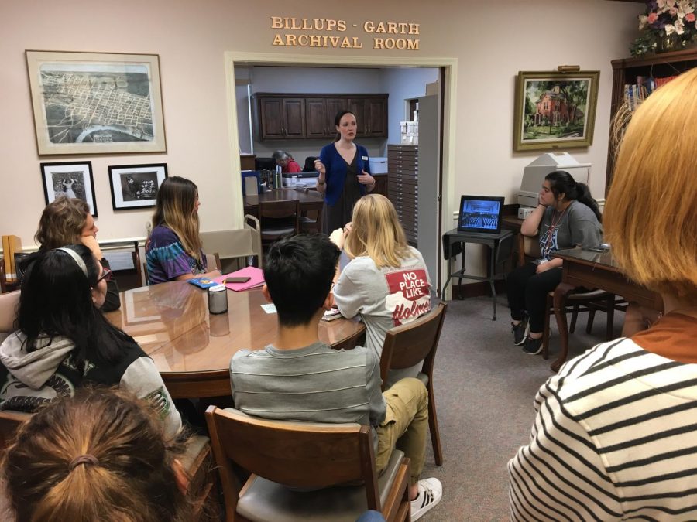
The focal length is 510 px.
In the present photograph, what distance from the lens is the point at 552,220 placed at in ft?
12.3

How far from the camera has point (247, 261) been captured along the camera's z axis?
13.7 ft

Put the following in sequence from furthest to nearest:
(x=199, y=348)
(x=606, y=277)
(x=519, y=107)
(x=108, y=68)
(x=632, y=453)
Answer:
1. (x=519, y=107)
2. (x=108, y=68)
3. (x=606, y=277)
4. (x=199, y=348)
5. (x=632, y=453)

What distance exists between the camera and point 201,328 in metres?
2.12

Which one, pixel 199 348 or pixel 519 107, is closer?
pixel 199 348

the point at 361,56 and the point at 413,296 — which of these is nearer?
the point at 413,296

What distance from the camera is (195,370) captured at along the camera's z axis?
173cm

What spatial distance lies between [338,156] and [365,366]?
3104mm

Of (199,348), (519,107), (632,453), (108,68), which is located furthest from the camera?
(519,107)

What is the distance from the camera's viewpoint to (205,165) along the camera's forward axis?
3.78m

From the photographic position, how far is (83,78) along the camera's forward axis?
11.0ft

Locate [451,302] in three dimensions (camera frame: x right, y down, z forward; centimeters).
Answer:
(93, 38, 464)

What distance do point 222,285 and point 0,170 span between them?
2030 millimetres

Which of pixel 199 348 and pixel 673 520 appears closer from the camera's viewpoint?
pixel 673 520

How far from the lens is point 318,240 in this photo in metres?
1.59

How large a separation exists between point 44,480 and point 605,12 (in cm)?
530

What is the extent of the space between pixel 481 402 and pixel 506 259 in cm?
195

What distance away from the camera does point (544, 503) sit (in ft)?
2.08

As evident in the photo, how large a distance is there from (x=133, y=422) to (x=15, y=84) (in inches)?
132

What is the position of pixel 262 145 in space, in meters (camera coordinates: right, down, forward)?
(-1.46, -1.96, 8.73)

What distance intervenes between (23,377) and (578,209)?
3.30 m

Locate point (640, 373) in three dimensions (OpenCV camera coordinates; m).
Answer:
(0.30, 0.11, 0.52)

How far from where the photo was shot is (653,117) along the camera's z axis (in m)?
0.57
